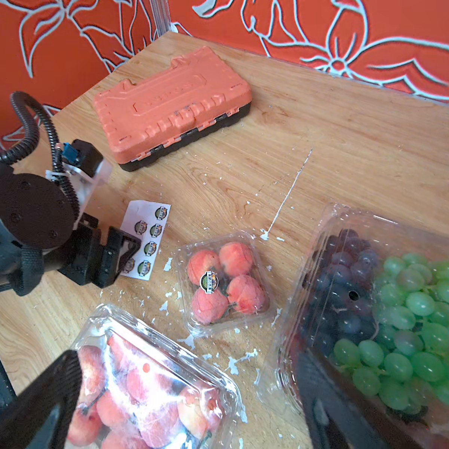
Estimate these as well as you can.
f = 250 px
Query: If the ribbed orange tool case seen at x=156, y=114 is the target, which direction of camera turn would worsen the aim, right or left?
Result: right
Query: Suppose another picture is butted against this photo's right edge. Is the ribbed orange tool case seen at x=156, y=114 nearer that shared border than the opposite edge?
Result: no
